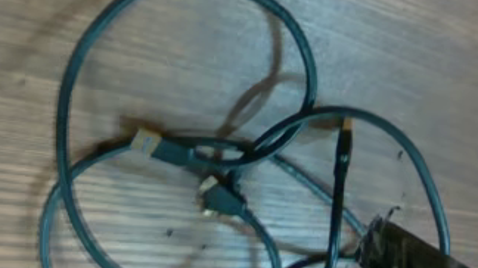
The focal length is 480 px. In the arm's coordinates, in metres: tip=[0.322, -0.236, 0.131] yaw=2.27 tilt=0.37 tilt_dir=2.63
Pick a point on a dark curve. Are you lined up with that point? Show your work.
Dark curve: pixel (174, 152)
Going straight down, the gripper lands at: (61, 51)
Error right in the image ≈ 0.051 m
Error up in the image ≈ -0.054 m
Image right, in the arm's axes = (cos(yaw), sin(yaw)) = (cos(2.27), sin(2.27)) = (-0.644, 0.765)
Image up, in the arm's axes = (-sin(yaw), cos(yaw)) = (-0.765, -0.644)
Move = error right · image right + error up · image up = 0.051 · (-0.644, 0.765) + (-0.054) · (-0.765, -0.644) = (0.008, 0.074) m
Target = tip + move = (0.322, -0.236) + (0.008, 0.074) = (0.330, -0.162) m
Distance to move = √(0.008² + 0.074²) = 0.074 m
Lined up (within 0.02 m)? 0.074 ≥ 0.02, so no
